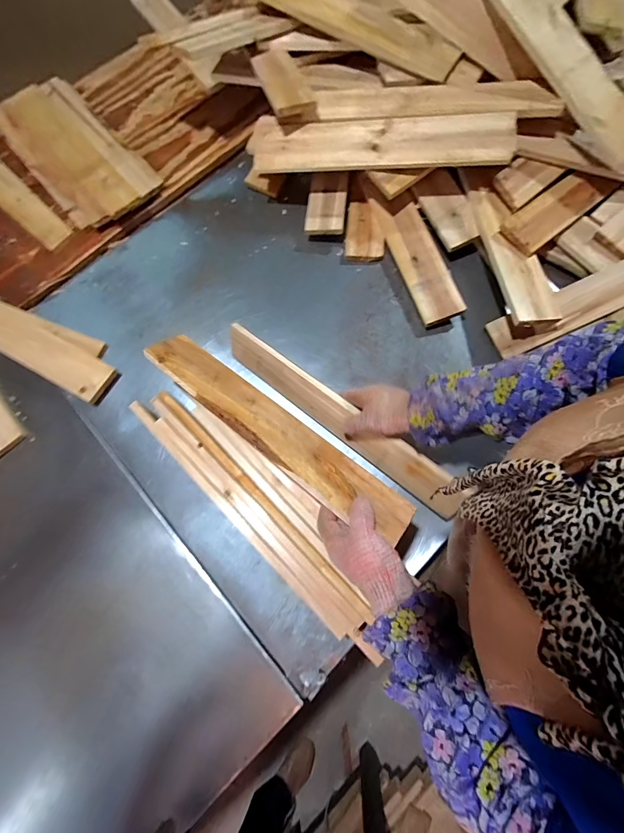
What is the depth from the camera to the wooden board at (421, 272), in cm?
71.8
